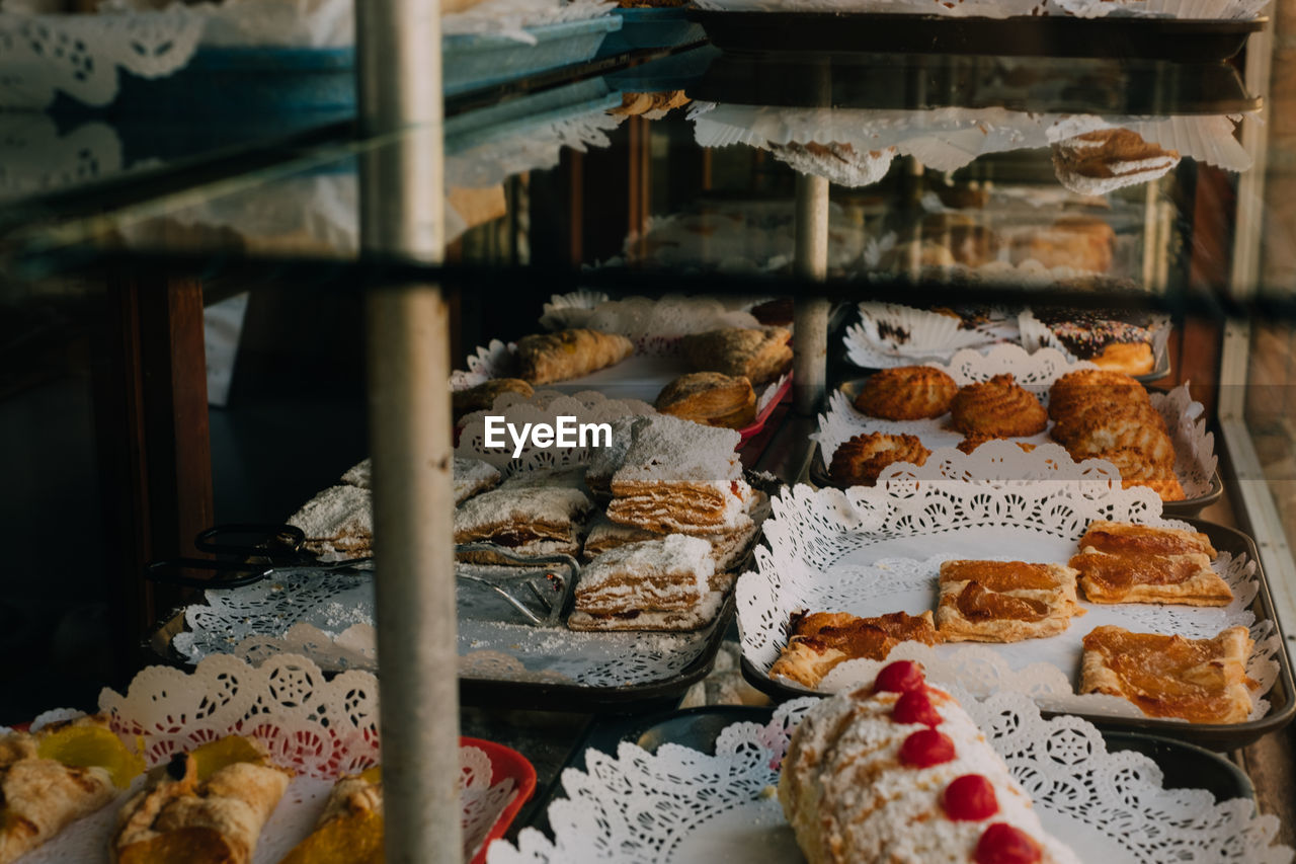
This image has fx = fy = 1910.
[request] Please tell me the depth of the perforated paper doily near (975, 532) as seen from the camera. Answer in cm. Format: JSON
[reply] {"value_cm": 117.0}
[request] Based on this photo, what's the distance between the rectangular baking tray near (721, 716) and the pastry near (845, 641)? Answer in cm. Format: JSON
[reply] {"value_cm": 10.7}
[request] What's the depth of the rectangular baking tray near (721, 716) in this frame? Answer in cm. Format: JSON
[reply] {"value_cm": 88.6}
